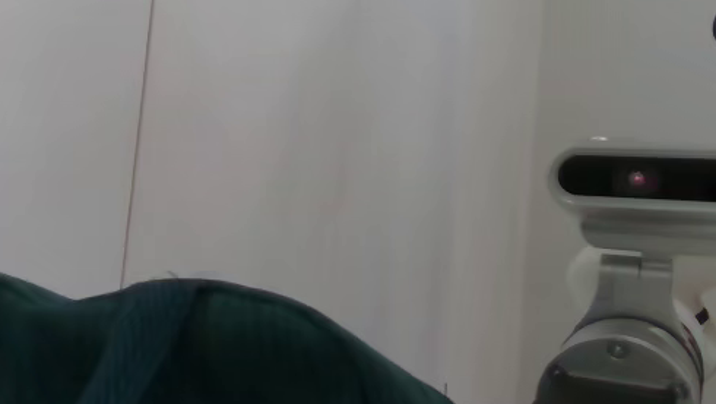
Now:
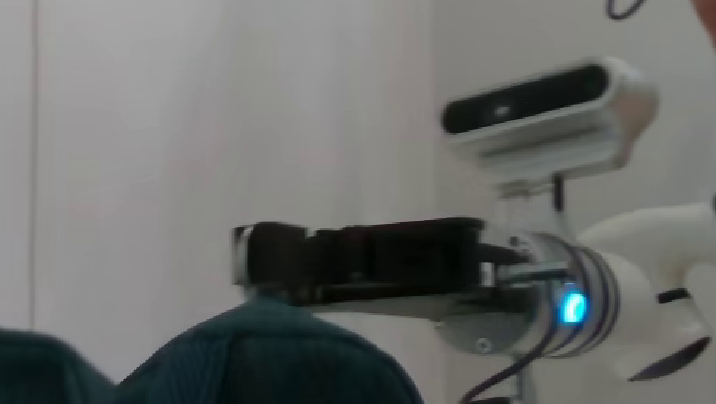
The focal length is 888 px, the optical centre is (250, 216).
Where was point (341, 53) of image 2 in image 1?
[446, 79]
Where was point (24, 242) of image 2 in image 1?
[122, 226]
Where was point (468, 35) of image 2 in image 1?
[579, 74]
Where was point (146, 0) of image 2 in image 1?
[262, 9]
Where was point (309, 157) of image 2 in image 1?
[402, 178]
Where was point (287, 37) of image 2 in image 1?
[394, 57]
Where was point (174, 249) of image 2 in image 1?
[261, 251]
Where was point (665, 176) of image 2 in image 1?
out of view
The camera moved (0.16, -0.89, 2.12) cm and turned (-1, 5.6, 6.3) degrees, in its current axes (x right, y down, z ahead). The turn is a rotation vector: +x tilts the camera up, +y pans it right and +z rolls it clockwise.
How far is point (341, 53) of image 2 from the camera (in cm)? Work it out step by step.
Match in image 1: (446, 79)
Lens distortion: small
With the camera's turn undone = (446, 79) rotated by (1, -5.6, -6.3) degrees = (341, 50)
Parallax in y = 50 − 53 = -3 px, too small to triangulate
Estimated depth ≈ 125.7 cm
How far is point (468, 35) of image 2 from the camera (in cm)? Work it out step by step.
Match in image 1: (579, 74)
Lens distortion: small
With the camera's turn undone = (579, 74) rotated by (1, -5.6, -6.3) degrees = (467, 33)
Parallax in y = 33 − 35 = -2 px, too small to triangulate
Estimated depth ≈ 164.0 cm
